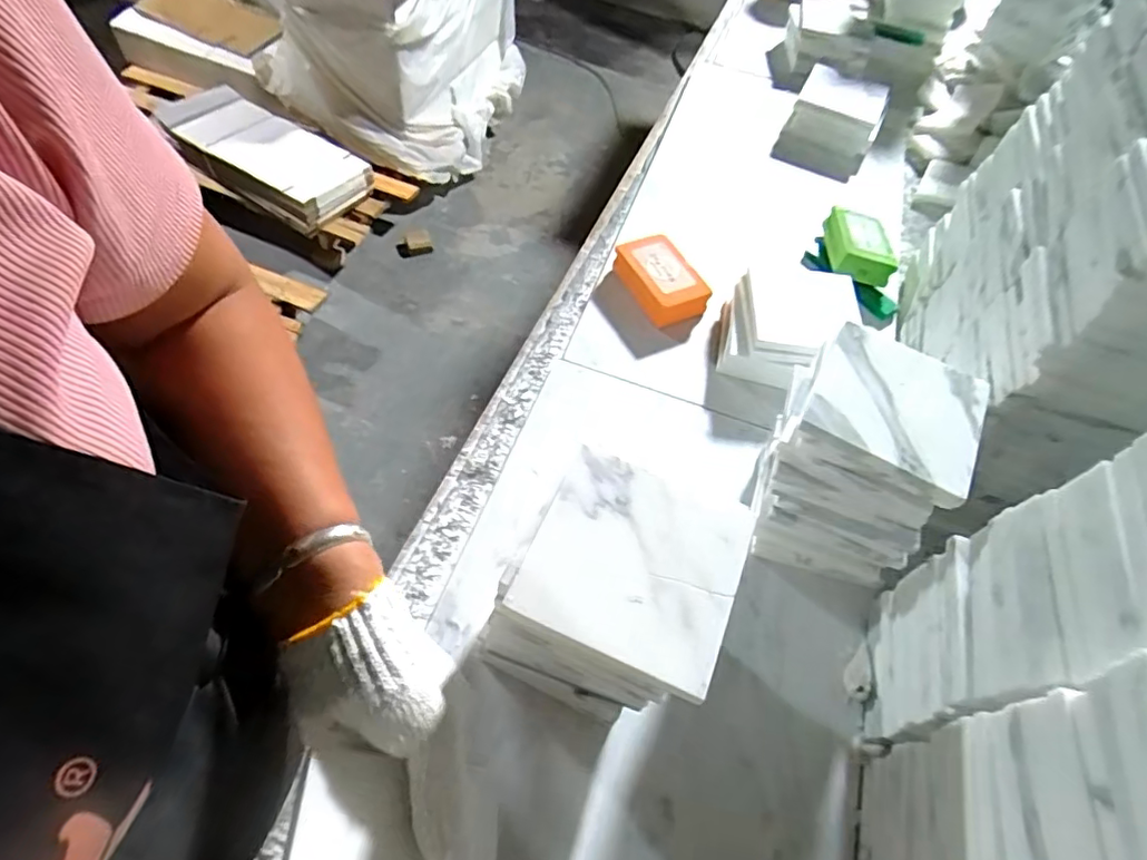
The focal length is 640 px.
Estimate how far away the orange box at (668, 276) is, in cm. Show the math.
Endpoints: (632, 240), (691, 319)
Physical span ≈ 9.5 cm
Apparent span = √((691 − 632)² + (319 − 240)²) = 99 px
Depth = focal length × physical span ÷ apparent span = 640 × 9.5 ÷ 99 = 61.4 cm
